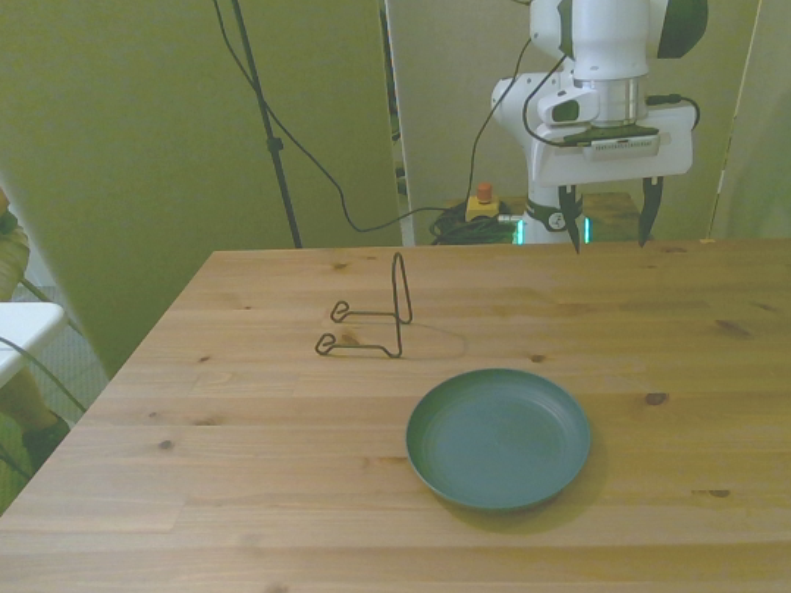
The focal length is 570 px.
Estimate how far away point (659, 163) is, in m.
0.700
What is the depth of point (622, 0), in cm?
59.5
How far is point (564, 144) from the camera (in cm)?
69.3
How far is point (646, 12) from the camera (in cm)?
60.9
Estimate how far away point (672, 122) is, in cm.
67.6
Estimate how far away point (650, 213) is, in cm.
73.8
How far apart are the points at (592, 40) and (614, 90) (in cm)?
5.8
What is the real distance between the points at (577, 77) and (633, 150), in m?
0.112
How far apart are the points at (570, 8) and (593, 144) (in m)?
0.158
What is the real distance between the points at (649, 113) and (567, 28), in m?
0.140
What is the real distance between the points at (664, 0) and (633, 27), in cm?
10.3
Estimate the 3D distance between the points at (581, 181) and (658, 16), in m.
0.208
